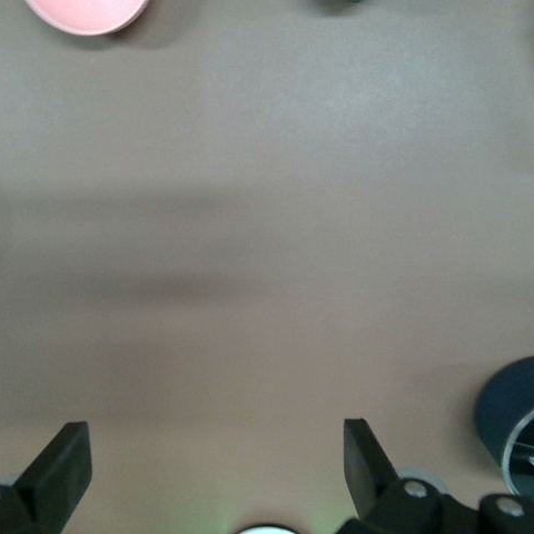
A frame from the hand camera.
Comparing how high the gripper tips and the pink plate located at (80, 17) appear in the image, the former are lower.
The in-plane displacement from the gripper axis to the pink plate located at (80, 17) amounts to 0.15 metres to the left and 0.28 metres up.
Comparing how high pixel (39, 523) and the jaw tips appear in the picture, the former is lower.
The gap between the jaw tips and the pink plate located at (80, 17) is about 0.43 metres.
